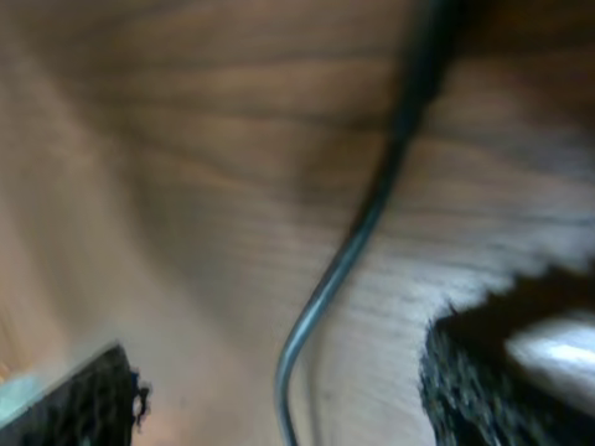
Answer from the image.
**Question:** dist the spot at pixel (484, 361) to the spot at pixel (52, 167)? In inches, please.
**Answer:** 10.4in

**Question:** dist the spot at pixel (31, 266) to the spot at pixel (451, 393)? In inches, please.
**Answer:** 18.0in

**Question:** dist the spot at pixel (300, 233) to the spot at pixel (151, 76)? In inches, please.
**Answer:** 3.1in

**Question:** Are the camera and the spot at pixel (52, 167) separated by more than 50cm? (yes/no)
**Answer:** no

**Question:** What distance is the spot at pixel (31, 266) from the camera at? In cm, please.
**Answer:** 40.6cm

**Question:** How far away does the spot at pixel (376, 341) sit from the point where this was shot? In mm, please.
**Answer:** 110mm

